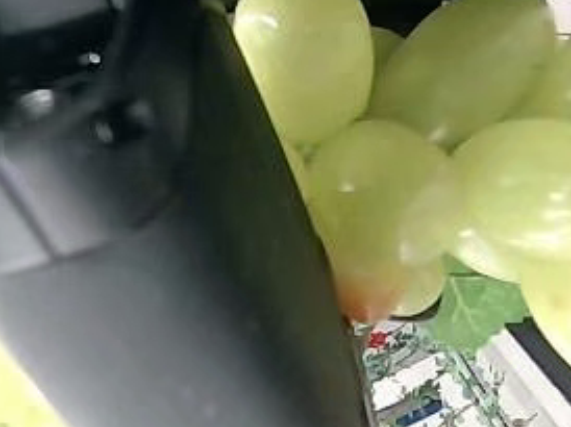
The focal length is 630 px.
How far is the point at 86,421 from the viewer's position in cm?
7.5

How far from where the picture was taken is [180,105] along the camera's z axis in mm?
61

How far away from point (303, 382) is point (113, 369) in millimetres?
25

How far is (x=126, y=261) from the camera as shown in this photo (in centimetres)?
6.2

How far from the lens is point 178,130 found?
60 mm

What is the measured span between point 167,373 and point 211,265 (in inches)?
0.53

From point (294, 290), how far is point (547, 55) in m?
0.064

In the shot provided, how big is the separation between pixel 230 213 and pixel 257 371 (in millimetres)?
21

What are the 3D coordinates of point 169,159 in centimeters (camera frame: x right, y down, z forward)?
(-1.1, -0.5, 6.0)

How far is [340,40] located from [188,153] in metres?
0.046

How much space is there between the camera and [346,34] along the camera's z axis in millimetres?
98

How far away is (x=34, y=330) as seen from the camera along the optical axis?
0.067 meters

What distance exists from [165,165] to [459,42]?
2.63 inches

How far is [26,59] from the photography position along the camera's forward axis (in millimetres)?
61

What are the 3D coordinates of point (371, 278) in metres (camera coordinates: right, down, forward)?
(0.014, 0.010, 0.100)

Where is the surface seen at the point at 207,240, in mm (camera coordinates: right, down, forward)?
(-8, 3, 65)

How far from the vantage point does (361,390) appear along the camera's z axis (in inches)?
3.74

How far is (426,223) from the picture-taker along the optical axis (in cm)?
10.0
